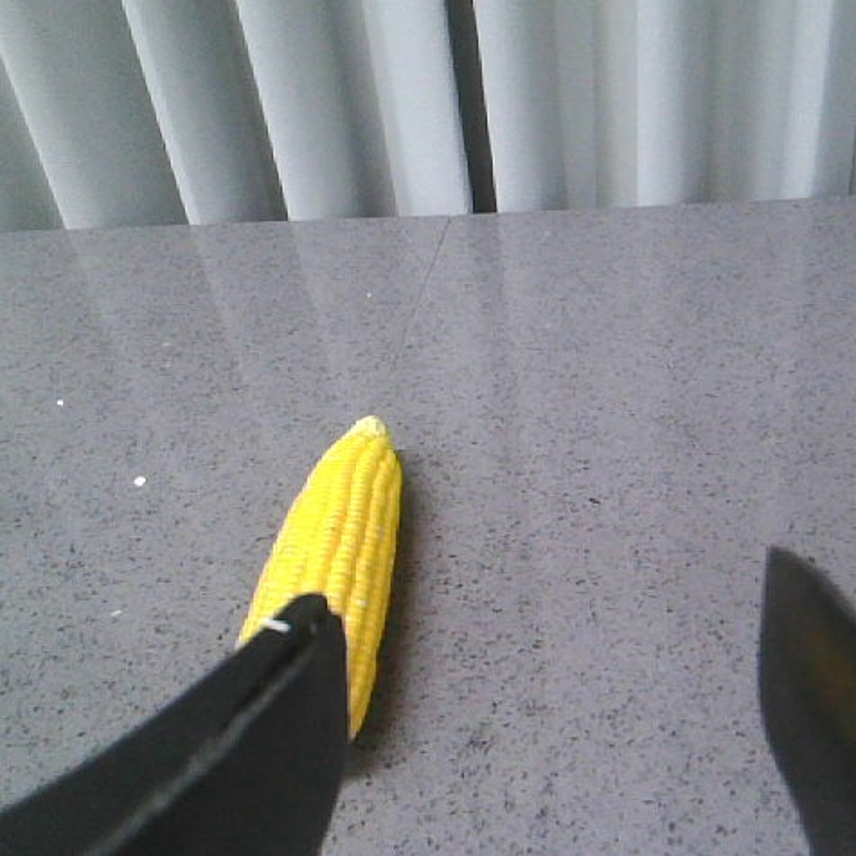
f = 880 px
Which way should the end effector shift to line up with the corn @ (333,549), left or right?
For the corn @ (333,549), it's left.
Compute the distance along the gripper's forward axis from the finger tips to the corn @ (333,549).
That'd be 19.6 cm.
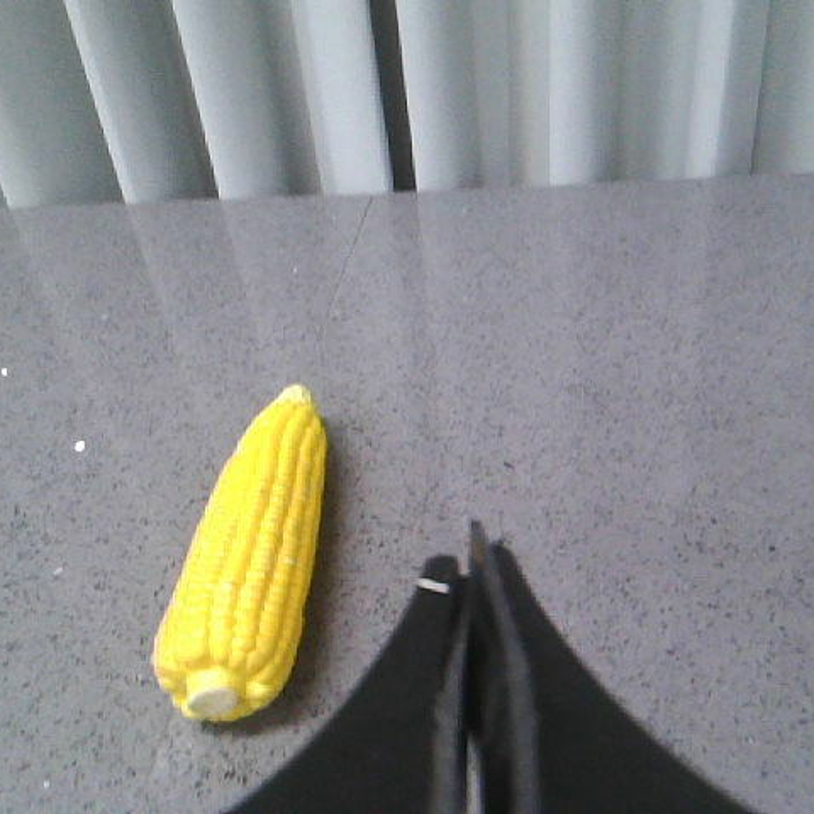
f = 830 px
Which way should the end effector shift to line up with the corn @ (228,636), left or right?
For the corn @ (228,636), it's left.
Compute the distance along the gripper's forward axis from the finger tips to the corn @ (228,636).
That'd be 14.3 cm.
